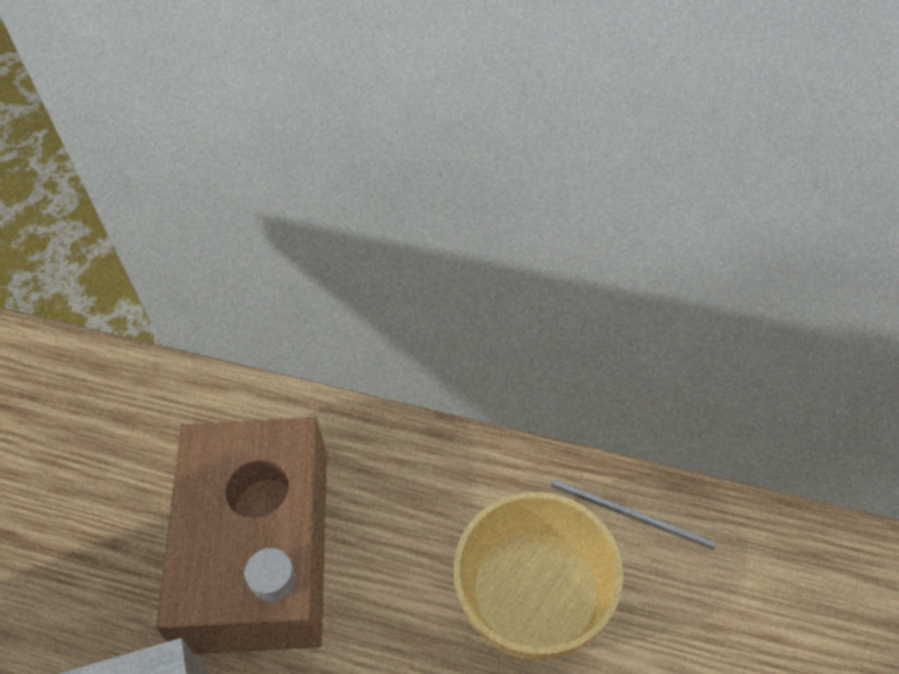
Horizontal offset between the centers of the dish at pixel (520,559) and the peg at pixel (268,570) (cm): 9.8 centimeters
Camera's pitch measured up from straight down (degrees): 34°
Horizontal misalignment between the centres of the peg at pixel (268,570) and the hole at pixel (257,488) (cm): 3.9 centimeters
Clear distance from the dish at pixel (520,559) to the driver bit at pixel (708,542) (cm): 1.8 centimeters
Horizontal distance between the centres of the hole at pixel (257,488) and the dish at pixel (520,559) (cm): 11.3 centimeters
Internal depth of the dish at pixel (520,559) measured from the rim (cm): 2.1 centimeters
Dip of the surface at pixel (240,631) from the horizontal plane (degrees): 90°
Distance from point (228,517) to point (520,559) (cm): 11.6 centimeters
